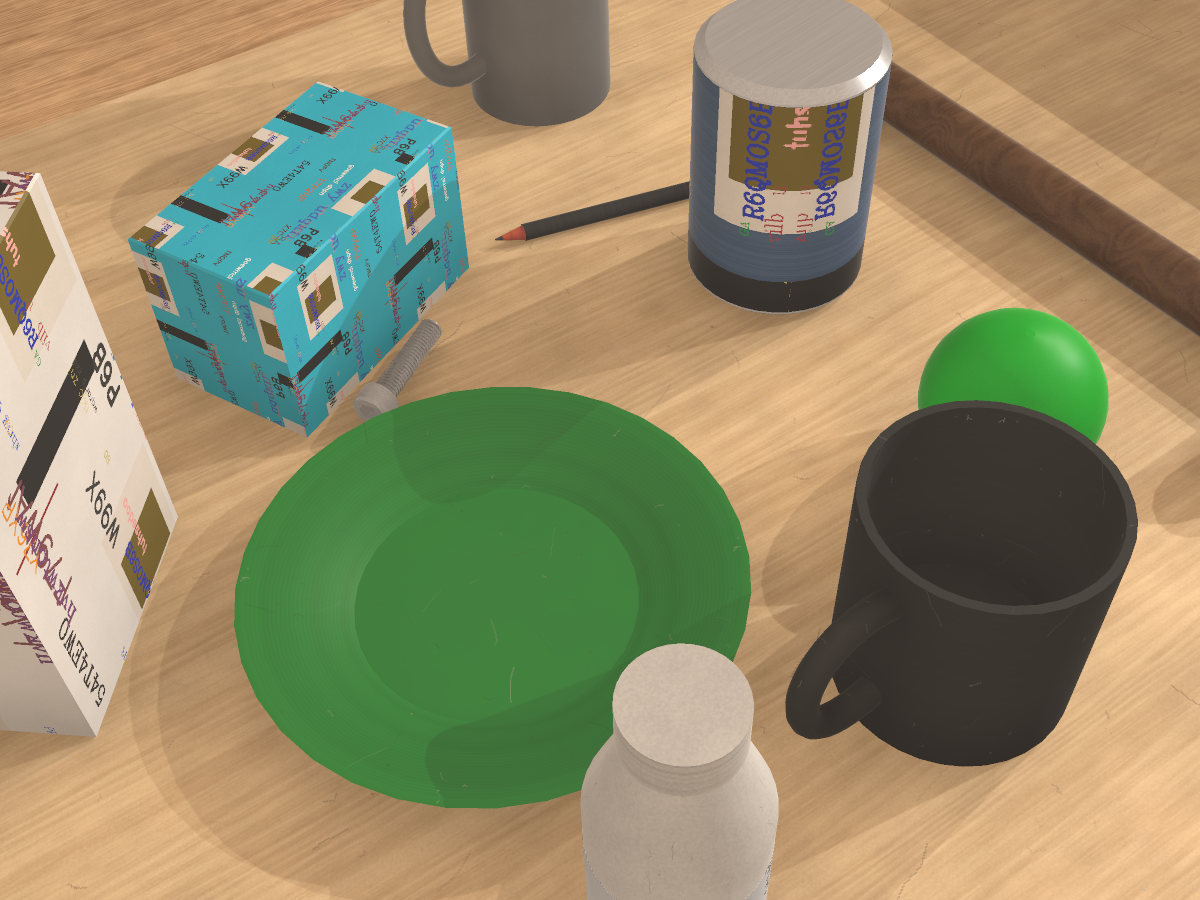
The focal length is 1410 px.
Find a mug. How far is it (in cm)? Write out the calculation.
Pixel: (978, 539)
Opposite edges: (916, 757), (1028, 408)
Size in pixels = sqrt((1028 - 916)^2 + (757 - 408)^2) = 367 px
True size ≈ 11.5 cm
Depth = focal length * true size / size in pixels = 1410 * 11.5 / 367 = 44.2 cm
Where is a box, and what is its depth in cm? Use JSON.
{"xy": [306, 254], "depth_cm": 50.5}
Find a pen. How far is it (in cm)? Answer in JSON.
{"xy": [598, 213], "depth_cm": 62.2}
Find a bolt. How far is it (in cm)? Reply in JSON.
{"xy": [397, 373], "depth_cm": 55.3}
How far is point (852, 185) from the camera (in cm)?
54.1
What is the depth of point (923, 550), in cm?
48.9
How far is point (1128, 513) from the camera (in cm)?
40.6
